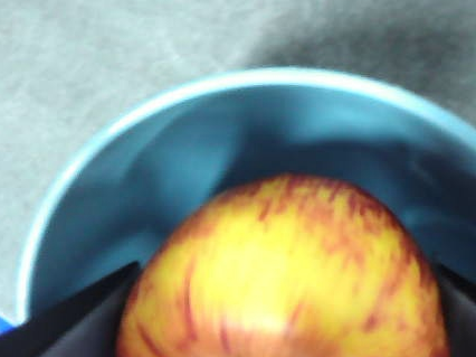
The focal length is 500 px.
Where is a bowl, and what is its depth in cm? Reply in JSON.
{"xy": [217, 133], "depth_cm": 13.8}
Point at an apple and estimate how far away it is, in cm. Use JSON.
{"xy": [292, 293], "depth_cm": 9.0}
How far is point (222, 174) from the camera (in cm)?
15.5
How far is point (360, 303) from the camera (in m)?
0.09
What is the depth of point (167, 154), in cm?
13.5
